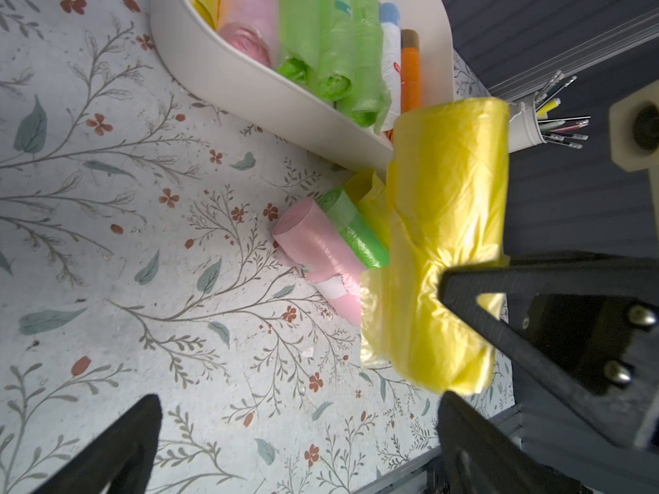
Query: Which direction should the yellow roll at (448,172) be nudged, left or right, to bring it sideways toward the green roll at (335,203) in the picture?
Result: Left.
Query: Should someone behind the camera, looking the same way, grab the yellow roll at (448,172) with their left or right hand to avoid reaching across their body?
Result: Right.
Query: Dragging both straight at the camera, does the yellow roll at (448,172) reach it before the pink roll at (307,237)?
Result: Yes.
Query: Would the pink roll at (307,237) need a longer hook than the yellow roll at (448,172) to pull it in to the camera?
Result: Yes.
